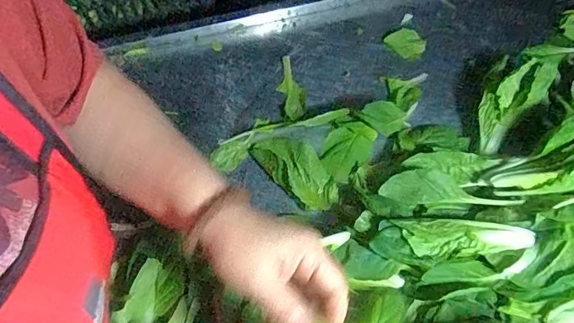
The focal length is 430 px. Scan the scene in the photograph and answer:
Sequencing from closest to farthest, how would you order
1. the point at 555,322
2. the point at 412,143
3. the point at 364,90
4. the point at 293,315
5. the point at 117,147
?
the point at 293,315
the point at 117,147
the point at 555,322
the point at 412,143
the point at 364,90

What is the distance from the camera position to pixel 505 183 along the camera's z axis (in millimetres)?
465

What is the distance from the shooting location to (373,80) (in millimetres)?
637

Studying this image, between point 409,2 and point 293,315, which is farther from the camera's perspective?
point 409,2

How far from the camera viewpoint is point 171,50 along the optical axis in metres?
0.664

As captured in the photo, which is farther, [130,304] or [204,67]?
[204,67]

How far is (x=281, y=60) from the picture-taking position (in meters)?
0.653

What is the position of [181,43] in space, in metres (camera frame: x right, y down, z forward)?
(-0.164, -0.183, 0.670)

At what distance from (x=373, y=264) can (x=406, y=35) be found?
0.382 meters

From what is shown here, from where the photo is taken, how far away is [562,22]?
0.666 metres

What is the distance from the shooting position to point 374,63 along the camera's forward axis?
25.91 inches

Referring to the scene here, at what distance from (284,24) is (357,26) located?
0.116 metres

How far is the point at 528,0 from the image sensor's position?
27.96 inches

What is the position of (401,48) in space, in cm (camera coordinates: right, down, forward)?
(17.5, -17.2, 66.2)

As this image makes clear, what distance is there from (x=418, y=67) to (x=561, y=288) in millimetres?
358

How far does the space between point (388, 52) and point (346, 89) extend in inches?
4.07

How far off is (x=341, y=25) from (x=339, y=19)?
0.43 inches

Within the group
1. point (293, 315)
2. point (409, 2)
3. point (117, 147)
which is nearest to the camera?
point (293, 315)

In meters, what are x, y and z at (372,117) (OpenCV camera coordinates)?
(0.110, -0.056, 0.554)

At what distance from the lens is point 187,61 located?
0.656 metres

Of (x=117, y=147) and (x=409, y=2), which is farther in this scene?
(x=409, y=2)

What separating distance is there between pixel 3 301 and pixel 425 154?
1.447 ft

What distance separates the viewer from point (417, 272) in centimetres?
44.1
